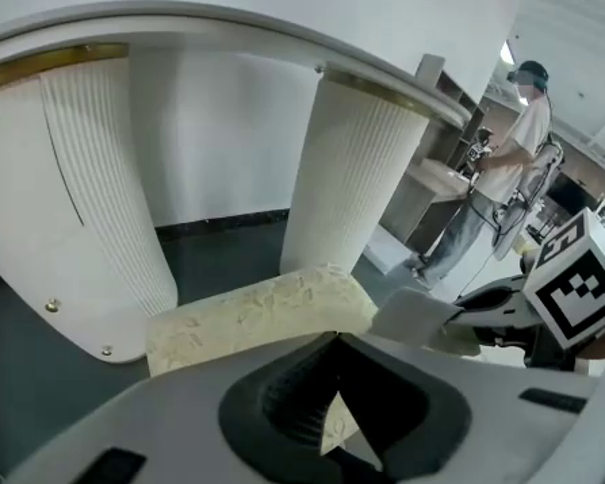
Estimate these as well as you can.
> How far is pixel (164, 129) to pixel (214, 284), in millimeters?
Roughly 588 mm.
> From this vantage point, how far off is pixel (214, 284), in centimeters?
Around 79.1 cm.
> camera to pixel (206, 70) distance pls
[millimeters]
That's 513 mm.
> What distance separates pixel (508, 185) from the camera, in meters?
Pixel (508, 185) sits about 0.844 m away.
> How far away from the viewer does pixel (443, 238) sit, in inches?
Its depth is about 51.2 in.
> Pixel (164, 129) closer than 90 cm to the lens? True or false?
True
